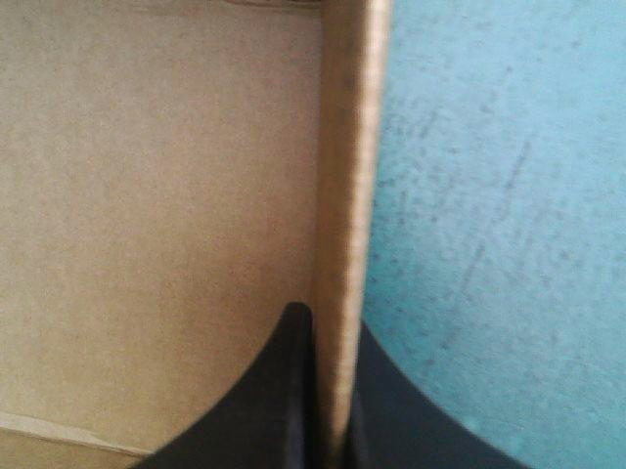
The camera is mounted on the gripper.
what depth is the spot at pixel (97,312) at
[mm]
around 176 millimeters
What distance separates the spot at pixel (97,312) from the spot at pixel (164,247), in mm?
around 36 millimeters
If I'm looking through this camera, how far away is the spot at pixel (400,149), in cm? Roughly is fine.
around 24 centimeters
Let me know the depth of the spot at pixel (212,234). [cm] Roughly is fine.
around 17 centimeters
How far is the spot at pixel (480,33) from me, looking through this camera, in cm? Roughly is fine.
around 25 centimeters
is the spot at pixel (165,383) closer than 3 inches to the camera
no
